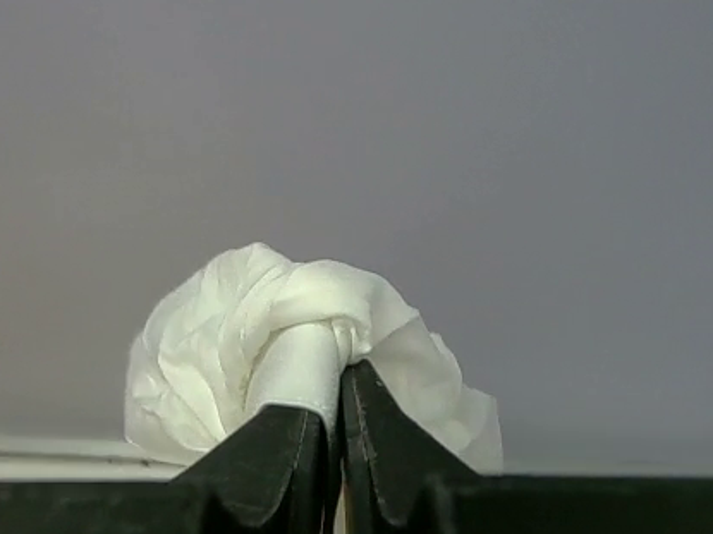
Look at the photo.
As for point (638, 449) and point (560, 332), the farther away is point (638, 449).
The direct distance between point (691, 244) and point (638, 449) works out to 0.275 meters.
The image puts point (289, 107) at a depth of 0.430 meters.
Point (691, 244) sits 0.501 meters from the camera.
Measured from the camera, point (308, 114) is 0.433 meters away.
